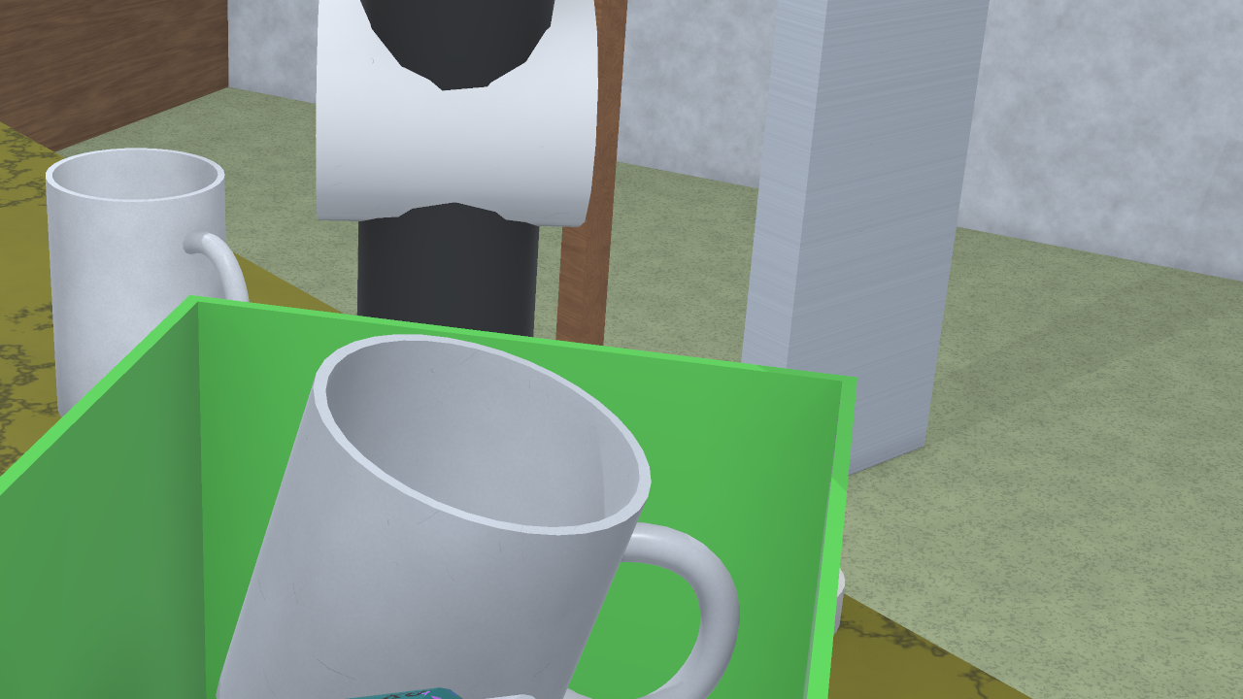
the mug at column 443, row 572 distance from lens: 420 millimeters
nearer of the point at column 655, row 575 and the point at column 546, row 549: the point at column 546, row 549
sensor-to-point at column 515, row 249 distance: 712 millimeters
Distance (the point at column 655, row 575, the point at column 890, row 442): 2427 millimeters
